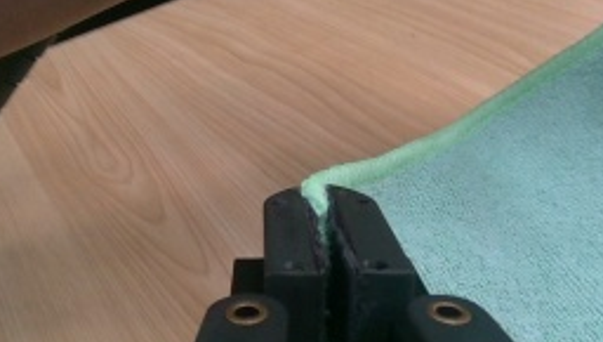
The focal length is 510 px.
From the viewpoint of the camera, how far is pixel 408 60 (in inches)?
12.77

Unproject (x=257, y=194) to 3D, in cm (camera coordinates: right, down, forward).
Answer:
(-2.1, 1.1, 24.2)

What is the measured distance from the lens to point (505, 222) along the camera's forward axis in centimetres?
20.8

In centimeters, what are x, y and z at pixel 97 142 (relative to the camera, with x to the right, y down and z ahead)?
(-11.5, -1.6, 28.3)

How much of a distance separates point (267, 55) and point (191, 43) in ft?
0.201

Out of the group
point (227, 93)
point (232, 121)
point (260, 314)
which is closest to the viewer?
point (260, 314)

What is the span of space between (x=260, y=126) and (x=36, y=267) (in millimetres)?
133

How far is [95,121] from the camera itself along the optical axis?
29.9 centimetres

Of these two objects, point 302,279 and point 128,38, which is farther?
point 128,38

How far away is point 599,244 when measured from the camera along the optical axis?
0.653 ft

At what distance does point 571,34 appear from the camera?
336 millimetres

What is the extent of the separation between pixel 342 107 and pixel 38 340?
7.49 inches

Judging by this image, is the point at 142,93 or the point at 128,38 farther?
the point at 128,38

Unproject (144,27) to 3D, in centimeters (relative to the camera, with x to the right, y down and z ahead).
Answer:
(-12.1, -11.0, 39.3)

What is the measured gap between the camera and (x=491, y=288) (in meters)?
0.189

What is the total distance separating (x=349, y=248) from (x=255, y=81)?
24.8 cm

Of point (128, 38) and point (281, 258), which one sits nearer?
point (281, 258)

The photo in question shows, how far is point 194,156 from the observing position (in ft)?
0.875

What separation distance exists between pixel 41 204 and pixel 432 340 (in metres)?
0.234

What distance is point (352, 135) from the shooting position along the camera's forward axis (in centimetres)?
27.1

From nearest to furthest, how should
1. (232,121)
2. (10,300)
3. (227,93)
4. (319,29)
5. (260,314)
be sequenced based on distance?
(260,314) < (10,300) < (232,121) < (227,93) < (319,29)

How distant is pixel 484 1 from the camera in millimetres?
380
